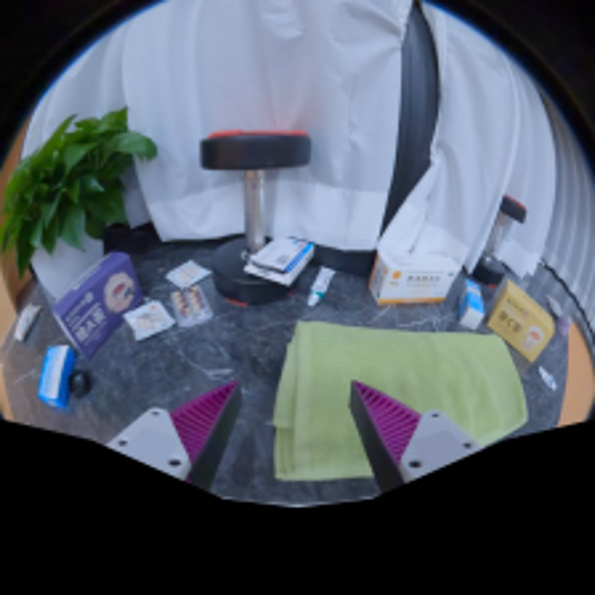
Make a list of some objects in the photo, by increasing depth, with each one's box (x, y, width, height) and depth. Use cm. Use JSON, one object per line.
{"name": "black round stool", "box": [202, 130, 109, 175], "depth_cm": 22.5}
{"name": "green towel", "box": [274, 321, 252, 160], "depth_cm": 24.9}
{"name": "blue white box", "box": [460, 279, 26, 50], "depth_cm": 35.7}
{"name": "pill blister pack", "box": [170, 284, 42, 43], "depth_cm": 36.1}
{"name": "white orange medicine box", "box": [369, 252, 91, 53], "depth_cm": 37.2}
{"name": "white tube", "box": [308, 268, 27, 37], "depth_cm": 44.8}

